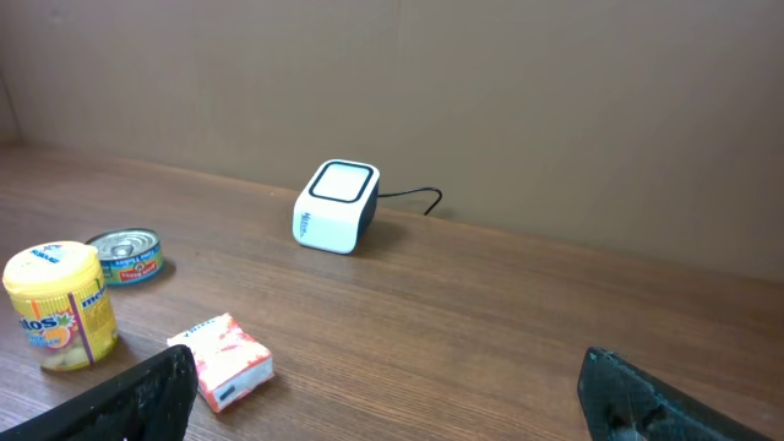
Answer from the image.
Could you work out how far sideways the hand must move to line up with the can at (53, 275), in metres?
0.248 metres to the left

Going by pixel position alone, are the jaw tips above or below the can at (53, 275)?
below

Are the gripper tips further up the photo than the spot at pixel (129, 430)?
yes

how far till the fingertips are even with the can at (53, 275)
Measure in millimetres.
173 millimetres

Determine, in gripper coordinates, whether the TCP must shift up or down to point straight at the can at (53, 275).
down

